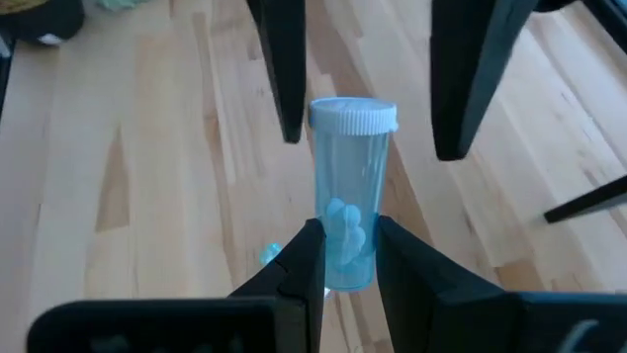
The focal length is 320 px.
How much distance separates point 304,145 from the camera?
0.33 meters

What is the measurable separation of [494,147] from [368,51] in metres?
0.18

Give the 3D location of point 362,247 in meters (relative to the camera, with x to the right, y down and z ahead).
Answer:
(0.016, 0.023, 0.101)

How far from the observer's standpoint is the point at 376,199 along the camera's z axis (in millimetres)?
99

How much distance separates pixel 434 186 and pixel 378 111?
0.25 m

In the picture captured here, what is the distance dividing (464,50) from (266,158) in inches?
10.23

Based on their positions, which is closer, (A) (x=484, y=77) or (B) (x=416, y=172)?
(A) (x=484, y=77)

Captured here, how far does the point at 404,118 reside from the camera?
34.9 centimetres

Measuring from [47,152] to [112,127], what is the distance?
0.07 m

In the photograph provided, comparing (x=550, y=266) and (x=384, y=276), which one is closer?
(x=384, y=276)

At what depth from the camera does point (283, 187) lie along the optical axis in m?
0.32

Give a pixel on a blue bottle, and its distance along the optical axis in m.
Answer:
[350, 186], 0.095 m

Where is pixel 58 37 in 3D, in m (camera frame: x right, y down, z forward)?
(-0.301, -0.165, 0.381)

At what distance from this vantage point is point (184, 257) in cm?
28.8

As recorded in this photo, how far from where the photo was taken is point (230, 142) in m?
0.34

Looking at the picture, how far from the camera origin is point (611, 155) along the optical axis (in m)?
0.33

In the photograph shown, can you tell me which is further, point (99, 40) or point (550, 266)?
point (99, 40)

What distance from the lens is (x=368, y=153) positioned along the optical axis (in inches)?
3.61
